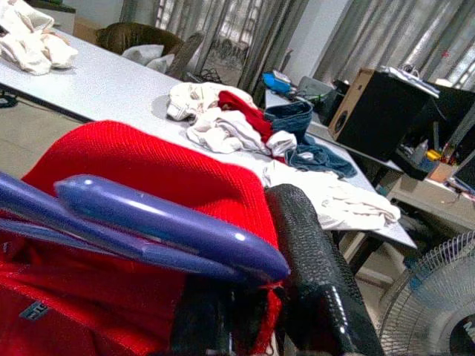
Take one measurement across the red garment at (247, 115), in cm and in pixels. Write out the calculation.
Physical span ≈ 19.0 cm
Endpoints: (219, 92), (271, 134)
Span in pixels = √((271 - 219)² + (134 - 92)²) = 67 px
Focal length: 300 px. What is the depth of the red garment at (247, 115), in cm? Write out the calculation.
Depth = focal length · physical span / span in pixels = 300 · 19.0 / 67 = 85.1 cm
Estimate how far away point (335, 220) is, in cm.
68.6
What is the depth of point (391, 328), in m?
0.595
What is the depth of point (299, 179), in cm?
72.9
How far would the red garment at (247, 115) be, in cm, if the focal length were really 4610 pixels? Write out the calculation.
Depth = focal length · physical span / span in pixels = 4610 · 19.0 / 67 = 1307.3 cm
